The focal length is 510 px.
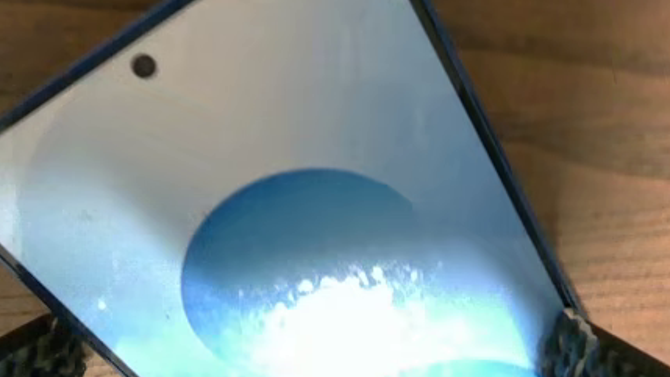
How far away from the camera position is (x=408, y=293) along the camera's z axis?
0.089m

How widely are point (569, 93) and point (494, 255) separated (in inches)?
1.19

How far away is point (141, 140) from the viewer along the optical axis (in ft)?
0.244

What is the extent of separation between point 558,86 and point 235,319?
0.068m

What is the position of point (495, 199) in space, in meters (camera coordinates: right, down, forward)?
(0.027, 0.002, 0.085)

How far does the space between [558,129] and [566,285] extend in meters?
0.031

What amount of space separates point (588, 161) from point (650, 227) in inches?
0.81

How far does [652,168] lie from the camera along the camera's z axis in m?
0.094

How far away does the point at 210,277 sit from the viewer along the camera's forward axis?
0.278ft

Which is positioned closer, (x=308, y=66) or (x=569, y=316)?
(x=308, y=66)

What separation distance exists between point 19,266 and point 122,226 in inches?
0.82

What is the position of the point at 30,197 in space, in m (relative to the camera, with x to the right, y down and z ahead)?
(-0.048, 0.001, 0.077)

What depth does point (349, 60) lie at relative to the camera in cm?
7.2

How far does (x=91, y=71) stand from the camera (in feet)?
0.234

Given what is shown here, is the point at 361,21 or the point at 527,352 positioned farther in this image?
the point at 527,352

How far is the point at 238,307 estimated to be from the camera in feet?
0.287

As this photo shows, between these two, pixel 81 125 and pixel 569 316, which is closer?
pixel 81 125

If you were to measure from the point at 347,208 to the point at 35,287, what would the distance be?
5.5cm

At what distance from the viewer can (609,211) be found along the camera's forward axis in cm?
9.7

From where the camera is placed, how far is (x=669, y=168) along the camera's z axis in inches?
3.70

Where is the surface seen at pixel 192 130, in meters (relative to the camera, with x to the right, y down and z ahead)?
(-0.021, -0.009, 0.074)
